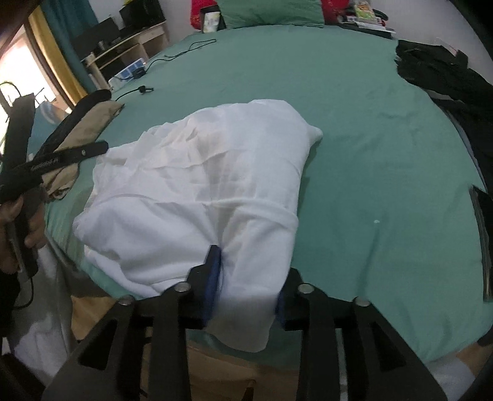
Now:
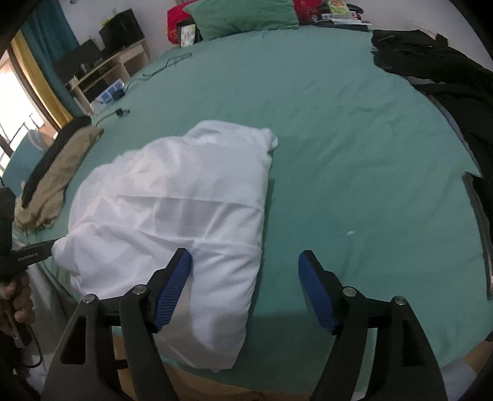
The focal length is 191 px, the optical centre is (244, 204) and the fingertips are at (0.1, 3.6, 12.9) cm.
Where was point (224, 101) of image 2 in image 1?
[255, 89]
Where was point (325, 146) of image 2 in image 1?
[355, 144]
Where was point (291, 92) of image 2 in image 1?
[322, 89]
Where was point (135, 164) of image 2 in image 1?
[177, 134]
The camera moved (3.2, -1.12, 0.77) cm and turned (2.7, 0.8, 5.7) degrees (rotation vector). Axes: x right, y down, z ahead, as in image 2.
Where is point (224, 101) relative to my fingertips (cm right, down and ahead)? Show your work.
In image 1: (255, 89)
Lens distortion: too large to triangulate
Estimated depth ≈ 27.9 cm
Right of the camera ≈ -3.3 cm
Down from the camera ≈ -16.9 cm
Offset = (right, down, depth) - fingertips = (-3.3, -16.9, 27.9) - (0.1, 3.6, 12.9) = (-3.4, -20.5, 15.0) cm
Between the fingers? no
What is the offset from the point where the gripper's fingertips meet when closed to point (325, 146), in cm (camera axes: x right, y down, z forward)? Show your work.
In image 1: (355, 144)
Lens distortion: too large to triangulate
Estimated depth ≈ 18.1 cm
Right of the camera ≈ 8.5 cm
Down from the camera ≈ -6.2 cm
Offset = (right, down, depth) - fingertips = (8.5, -6.2, 18.1) - (0.1, 3.6, 12.9) = (8.4, -9.8, 5.2) cm
Between the fingers? no
